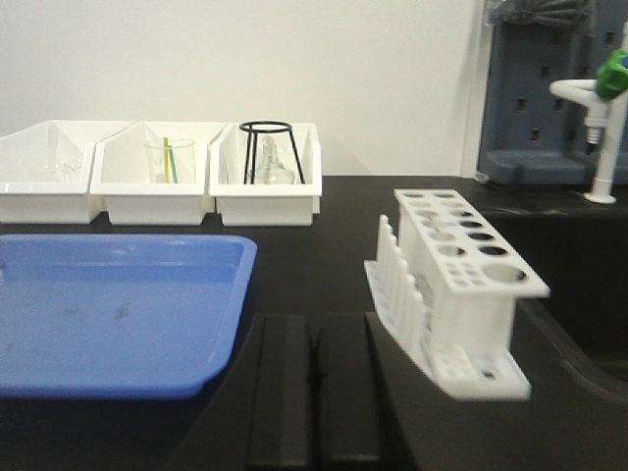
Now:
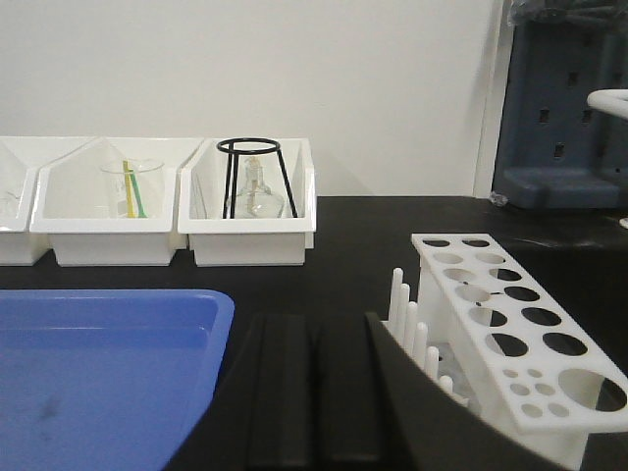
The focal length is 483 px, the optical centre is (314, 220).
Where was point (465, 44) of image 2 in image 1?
[452, 42]
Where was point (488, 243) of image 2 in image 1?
[453, 196]
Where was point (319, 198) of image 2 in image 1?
[325, 176]
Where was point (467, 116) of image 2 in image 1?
[454, 105]
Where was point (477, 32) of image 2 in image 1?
[462, 32]
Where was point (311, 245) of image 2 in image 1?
[317, 210]
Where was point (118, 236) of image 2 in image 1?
[160, 199]
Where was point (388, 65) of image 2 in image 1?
[385, 60]
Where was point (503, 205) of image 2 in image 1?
[485, 182]
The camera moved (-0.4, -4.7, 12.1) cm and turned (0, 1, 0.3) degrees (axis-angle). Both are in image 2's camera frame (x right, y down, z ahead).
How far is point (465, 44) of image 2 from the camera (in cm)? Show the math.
Match in image 1: (452, 42)
Lens distortion: small
Without the rotation = (452, 42) rotated by (0, -1, -0.3) degrees = (442, 42)
Disparity in x = 442 - 465 = -23 px
Pixels from centre = 442 - 314 = 128 px
Depth = (focal length × move right - pixels from centre × move ahead) / disparity = (483 × (-0.4) - 128 × 12.1) / (-23) = (-193.2 - 1548.8) / (-23) = -1742 / (-23) = 75.7 cm
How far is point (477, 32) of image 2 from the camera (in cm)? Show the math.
Match in image 1: (462, 32)
Lens distortion: small
Without the rotation = (462, 32) rotated by (0, -1, -0.3) degrees = (452, 32)
Disparity in x = 452 - 477 = -25 px
Pixels from centre = 452 - 314 = 138 px
Depth = (focal length × move right - pixels from centre × move ahead) / disparity = (483 × (-0.4) - 138 × 12.1) / (-25) = (-193.2 - 1669.8) / (-25) = -1863 / (-25) = 74.5 cm
